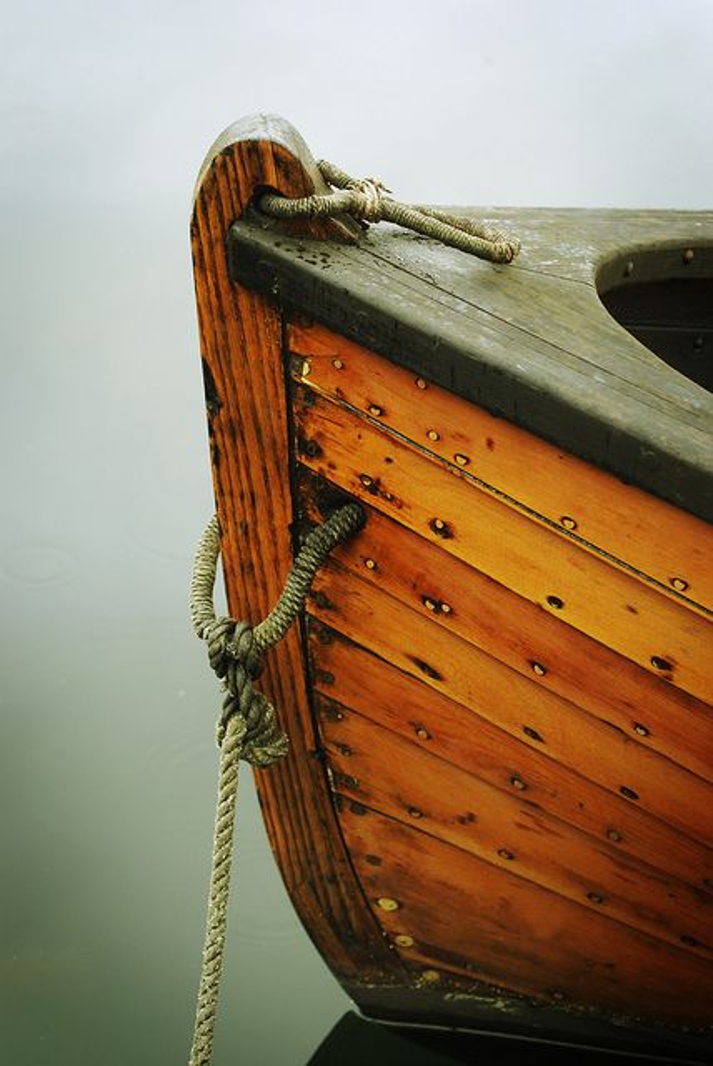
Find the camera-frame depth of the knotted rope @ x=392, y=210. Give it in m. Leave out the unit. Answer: 1.31
